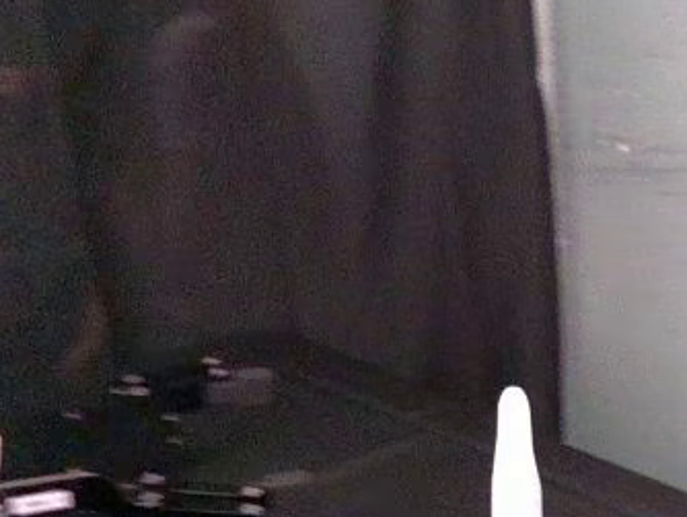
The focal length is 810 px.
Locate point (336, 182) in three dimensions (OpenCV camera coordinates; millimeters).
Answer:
(-5, -86, 921)

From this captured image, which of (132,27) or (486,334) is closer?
(132,27)

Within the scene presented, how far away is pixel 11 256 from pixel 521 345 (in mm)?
551

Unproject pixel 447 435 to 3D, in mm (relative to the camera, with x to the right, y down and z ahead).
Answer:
(82, 137, 627)

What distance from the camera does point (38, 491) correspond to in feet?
1.200

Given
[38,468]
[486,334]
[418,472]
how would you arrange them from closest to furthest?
[38,468] < [418,472] < [486,334]

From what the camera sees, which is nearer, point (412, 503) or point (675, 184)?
point (412, 503)

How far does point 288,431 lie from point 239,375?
240 millimetres

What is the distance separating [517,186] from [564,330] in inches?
7.81

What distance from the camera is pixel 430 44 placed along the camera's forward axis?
35.41 inches

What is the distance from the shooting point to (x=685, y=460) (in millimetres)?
869

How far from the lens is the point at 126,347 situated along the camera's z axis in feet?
2.906

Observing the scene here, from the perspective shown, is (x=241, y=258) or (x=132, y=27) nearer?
(x=132, y=27)

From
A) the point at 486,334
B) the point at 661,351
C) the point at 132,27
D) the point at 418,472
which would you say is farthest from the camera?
the point at 486,334

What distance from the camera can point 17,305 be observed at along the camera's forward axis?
825mm

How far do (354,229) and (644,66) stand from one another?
0.367 metres

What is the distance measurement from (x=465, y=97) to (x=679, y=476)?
0.497 metres

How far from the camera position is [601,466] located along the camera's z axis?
547 millimetres

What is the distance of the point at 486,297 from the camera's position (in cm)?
95.7

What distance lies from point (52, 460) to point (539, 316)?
662 mm

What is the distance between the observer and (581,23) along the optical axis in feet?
2.854

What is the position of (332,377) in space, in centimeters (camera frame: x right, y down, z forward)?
(-0.8, 11.3, 78.3)

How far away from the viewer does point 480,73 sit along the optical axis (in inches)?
35.55
